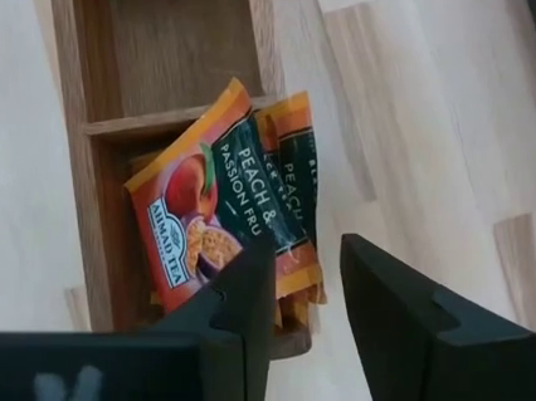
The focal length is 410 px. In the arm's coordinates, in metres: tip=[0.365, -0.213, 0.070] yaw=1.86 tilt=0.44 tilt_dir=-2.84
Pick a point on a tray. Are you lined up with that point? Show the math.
Tray: pixel (92, 137)
Going straight down, the gripper lands at: (305, 241)
Offset right in the image ≈ -0.074 m
Offset up in the image ≈ 0.035 m
Image right, in the arm's axes = (cos(yaw), sin(yaw)) = (cos(1.86), sin(1.86)) = (-0.285, 0.958)
Image up, in the arm's axes = (-sin(yaw), cos(yaw)) = (-0.958, -0.285)
Move = offset right × image right + offset up × image up = -0.074 × (-0.285, 0.958) + 0.035 × (-0.958, -0.285) = (-0.012, -0.081) m
Goal = tip + move = (0.365, -0.213) + (-0.012, -0.081) = (0.353, -0.294) m
Length of the move = √((-0.012)² + (-0.081)²) = 0.082 m
Lined up (within 0.02 m)? 0.082 ≥ 0.02, so no
